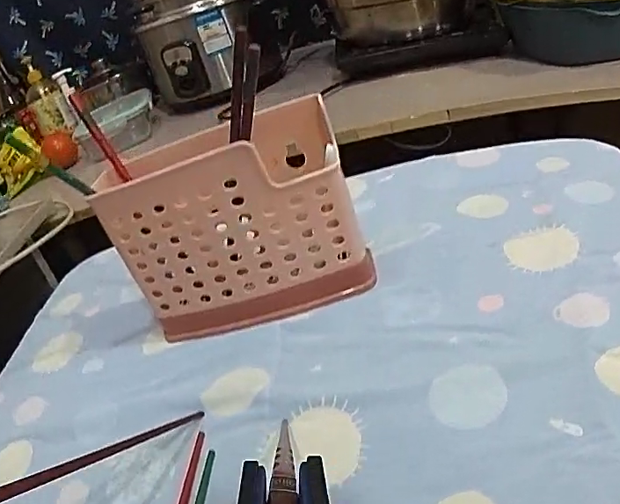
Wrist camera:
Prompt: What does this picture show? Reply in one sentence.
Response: A gripper points toward a pink perforated holder with sticks in it on a cloth-covered table, with a kitchen counter holding cookware behind.

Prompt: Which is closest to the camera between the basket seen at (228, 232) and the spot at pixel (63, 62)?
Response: the basket seen at (228, 232)

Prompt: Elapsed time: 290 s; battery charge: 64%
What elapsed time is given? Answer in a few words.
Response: 290 s

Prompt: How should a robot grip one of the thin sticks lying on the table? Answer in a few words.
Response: Gently, around its middle

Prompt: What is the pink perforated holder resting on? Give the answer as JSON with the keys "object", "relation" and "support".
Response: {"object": "pink perforated holder", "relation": "on", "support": "table with patterned blue cloth"}

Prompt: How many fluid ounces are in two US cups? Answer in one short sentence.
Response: Two US cups hold 16 fluid ounces.

